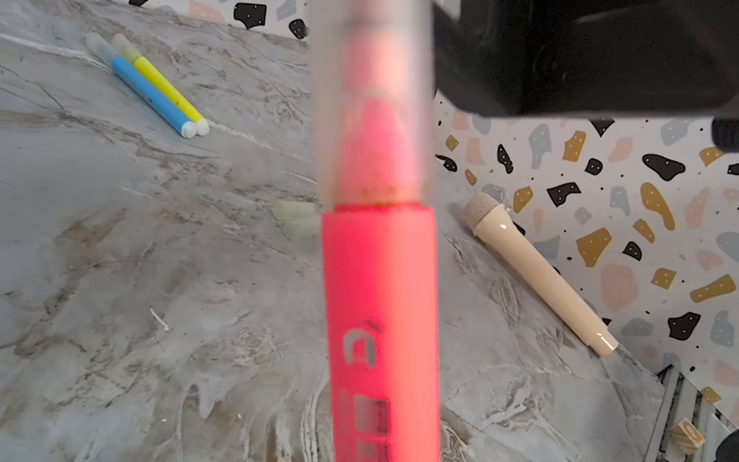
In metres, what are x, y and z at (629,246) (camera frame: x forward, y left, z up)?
(0.617, -0.358, -0.021)

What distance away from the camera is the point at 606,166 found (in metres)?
0.624

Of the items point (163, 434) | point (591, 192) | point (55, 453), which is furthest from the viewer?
point (591, 192)

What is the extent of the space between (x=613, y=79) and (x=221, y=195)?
0.354 m

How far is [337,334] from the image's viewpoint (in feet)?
0.188

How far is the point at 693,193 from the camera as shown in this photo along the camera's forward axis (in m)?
0.565

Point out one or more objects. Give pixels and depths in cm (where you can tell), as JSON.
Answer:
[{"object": "yellow pen", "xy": [170, 93], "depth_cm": 45.7}, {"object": "translucent cap", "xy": [364, 27]}, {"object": "pink-red pen", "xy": [381, 382], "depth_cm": 5.5}, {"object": "beige handle", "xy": [533, 275], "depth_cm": 54.0}]

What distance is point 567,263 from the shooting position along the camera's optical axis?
2.199 feet

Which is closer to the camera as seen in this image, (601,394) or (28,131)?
(28,131)

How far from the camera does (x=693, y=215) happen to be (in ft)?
1.864

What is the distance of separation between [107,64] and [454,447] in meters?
0.446

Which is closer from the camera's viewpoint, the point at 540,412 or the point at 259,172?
the point at 540,412

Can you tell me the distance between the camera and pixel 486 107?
0.122m

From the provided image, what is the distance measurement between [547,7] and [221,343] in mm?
259

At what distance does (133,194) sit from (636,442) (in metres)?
0.501

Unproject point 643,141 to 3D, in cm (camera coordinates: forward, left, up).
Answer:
(59.5, -35.7, 10.6)

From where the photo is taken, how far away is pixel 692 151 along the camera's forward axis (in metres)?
0.562

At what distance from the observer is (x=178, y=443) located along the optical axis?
0.803 feet
